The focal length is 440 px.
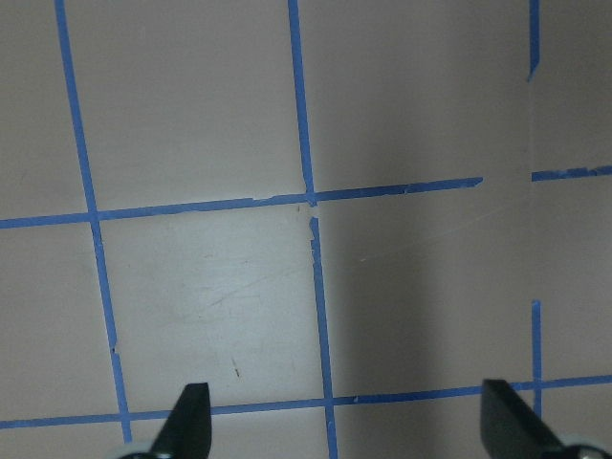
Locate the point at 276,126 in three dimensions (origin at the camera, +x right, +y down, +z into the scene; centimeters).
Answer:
(-3.3, -11.0, 46.7)

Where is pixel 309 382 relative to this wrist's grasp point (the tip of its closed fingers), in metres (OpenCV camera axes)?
(-0.012, 0.117, 0.350)

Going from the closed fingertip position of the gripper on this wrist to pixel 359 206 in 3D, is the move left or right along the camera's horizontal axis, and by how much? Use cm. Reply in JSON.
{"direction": "right", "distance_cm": 4.2}

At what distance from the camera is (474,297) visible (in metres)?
0.492

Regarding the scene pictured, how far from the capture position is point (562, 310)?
1.617 ft

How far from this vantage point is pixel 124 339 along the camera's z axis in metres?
0.505

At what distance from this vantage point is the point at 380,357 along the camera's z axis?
1.657ft

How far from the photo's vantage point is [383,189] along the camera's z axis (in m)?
0.476

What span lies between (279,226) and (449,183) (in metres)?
0.188

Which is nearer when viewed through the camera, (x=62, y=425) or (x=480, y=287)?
(x=480, y=287)

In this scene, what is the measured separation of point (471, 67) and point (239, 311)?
0.359 meters

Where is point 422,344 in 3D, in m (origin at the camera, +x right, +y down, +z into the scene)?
(0.128, 0.128, 0.502)

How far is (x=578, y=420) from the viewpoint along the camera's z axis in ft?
1.682

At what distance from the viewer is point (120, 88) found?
46.3 cm

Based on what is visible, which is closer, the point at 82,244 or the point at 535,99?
the point at 535,99

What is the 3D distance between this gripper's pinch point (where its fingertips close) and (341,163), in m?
0.339

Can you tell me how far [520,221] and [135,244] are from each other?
1.379 ft

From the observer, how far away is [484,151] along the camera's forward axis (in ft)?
1.535

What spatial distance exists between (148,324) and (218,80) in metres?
0.279

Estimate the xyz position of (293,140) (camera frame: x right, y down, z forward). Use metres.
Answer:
(-0.016, -0.097, 0.469)

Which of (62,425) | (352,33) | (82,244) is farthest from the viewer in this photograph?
(62,425)

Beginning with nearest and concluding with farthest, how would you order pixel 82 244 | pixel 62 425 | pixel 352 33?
pixel 352 33 < pixel 82 244 < pixel 62 425

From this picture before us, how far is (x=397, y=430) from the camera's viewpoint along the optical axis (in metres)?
0.518

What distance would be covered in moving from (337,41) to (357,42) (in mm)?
21

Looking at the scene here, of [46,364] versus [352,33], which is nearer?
[352,33]

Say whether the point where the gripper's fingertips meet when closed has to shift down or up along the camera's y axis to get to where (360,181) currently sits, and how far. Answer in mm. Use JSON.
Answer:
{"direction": "up", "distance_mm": 111}

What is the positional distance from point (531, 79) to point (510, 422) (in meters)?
0.429
